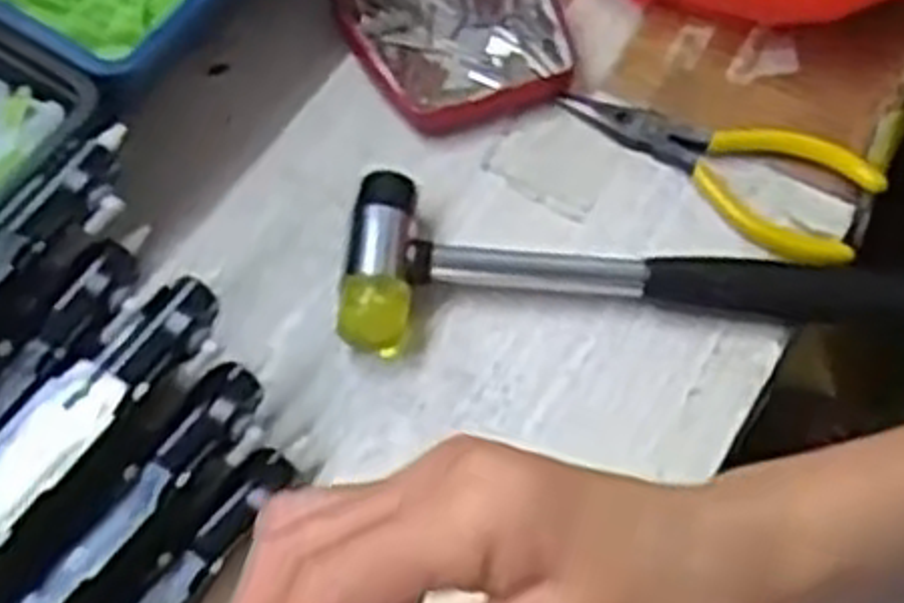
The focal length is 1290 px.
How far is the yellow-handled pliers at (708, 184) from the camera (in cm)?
48.2
